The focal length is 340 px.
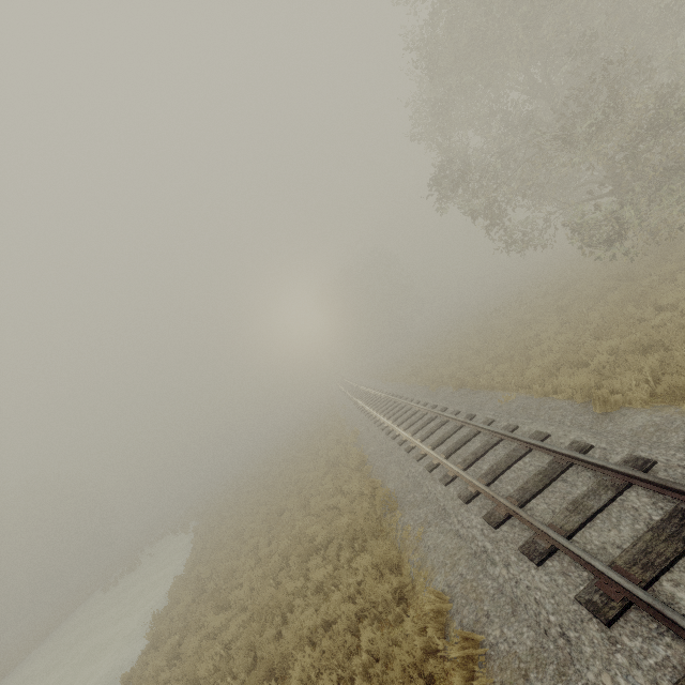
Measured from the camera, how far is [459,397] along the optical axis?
14.8m

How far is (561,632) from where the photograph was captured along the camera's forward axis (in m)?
4.19

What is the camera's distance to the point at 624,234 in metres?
13.1

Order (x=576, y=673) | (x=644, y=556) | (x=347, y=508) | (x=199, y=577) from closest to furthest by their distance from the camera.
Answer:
(x=576, y=673), (x=644, y=556), (x=347, y=508), (x=199, y=577)

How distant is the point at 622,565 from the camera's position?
4281mm

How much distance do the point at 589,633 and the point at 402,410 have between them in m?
14.4

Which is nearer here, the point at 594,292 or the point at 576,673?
the point at 576,673

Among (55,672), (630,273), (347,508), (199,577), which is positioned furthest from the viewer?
(55,672)

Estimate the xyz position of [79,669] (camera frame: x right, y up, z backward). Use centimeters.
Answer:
(-1391, -1730, -1812)

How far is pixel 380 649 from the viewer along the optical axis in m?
6.11

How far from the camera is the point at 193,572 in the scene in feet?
55.0

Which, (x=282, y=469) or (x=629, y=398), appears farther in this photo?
(x=282, y=469)

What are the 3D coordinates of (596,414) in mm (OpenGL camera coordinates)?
(5682, -1615, -7656)

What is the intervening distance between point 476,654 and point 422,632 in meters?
1.76

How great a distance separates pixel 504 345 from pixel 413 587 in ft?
42.5

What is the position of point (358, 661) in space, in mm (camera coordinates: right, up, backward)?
(275, -5655, -6062)

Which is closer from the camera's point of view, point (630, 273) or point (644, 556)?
point (644, 556)

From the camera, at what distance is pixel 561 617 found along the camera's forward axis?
14.1 feet
